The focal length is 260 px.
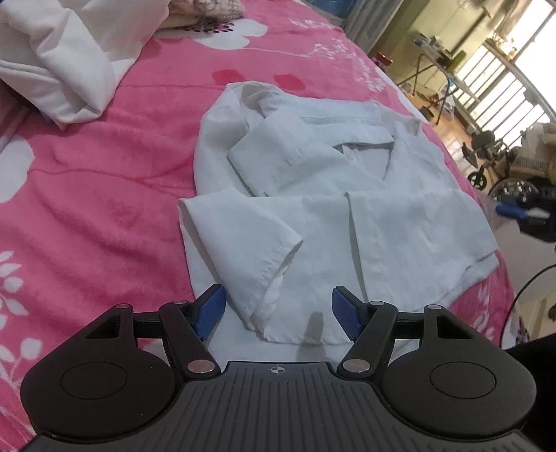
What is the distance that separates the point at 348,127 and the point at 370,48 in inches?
62.92

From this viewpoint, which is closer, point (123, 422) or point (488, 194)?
point (123, 422)

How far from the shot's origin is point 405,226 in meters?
0.240

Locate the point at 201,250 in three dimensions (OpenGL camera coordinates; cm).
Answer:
(-5.1, -1.6, -16.8)

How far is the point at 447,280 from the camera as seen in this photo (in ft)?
0.804

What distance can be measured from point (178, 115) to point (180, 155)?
59 mm

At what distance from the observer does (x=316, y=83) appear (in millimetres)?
350

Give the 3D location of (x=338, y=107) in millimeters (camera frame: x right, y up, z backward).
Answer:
(78, 152, -306)

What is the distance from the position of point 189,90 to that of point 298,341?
266 mm

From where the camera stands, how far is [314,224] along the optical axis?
206mm

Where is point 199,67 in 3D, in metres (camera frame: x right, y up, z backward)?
(-0.100, 0.203, -0.279)

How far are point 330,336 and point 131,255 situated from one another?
14.7cm

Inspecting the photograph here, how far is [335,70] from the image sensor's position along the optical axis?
0.396 m

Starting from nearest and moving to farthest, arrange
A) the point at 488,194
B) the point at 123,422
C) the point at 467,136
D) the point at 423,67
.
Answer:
the point at 123,422
the point at 488,194
the point at 423,67
the point at 467,136

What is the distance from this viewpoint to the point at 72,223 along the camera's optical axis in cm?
13.7

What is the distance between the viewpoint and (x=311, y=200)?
21.4 cm

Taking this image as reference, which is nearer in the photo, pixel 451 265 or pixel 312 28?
pixel 451 265

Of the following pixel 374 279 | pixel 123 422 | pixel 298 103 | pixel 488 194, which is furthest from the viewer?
pixel 488 194

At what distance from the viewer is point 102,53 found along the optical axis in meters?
0.176

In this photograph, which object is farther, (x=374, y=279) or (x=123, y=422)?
(x=374, y=279)

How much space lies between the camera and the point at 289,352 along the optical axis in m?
0.161

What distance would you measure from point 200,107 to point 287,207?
0.469ft

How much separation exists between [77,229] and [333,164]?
0.748 ft
